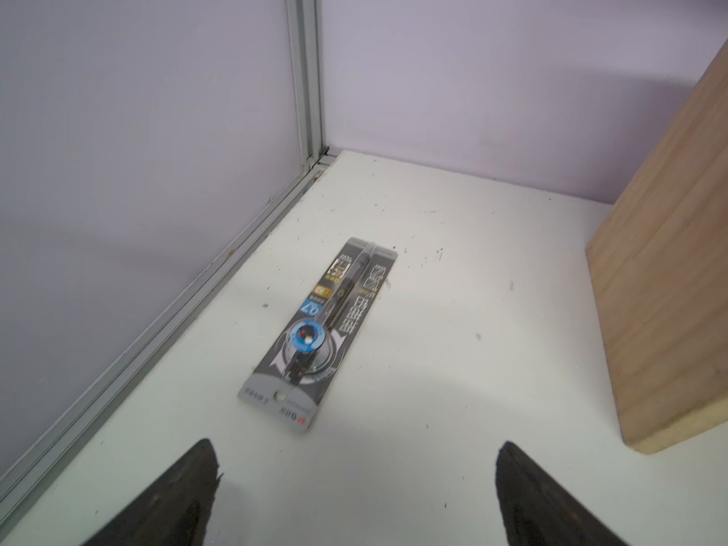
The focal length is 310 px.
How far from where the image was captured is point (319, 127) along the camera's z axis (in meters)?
0.465

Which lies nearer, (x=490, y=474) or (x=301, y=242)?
(x=490, y=474)

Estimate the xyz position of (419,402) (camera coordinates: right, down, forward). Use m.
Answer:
(0.037, 0.083, 0.208)

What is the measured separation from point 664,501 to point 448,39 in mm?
444

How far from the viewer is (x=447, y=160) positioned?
0.467 metres

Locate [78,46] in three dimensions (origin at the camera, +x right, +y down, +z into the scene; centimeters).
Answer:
(-17.7, -13.1, 18.7)

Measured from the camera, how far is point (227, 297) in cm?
26.8

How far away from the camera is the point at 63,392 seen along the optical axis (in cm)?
21.7

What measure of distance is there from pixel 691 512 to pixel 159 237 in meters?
0.408

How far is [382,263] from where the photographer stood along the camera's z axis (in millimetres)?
299

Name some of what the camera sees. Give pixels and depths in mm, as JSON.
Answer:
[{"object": "carded pen pack", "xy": [321, 330], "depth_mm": 232}]

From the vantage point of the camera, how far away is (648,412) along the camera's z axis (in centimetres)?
19.6

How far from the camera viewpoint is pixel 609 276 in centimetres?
27.8

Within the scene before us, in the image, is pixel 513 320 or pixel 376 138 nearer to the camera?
pixel 513 320

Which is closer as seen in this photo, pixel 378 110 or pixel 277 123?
pixel 277 123

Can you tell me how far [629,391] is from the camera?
0.214m

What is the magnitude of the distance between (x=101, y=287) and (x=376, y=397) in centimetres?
22.3

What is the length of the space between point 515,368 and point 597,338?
7.8 centimetres
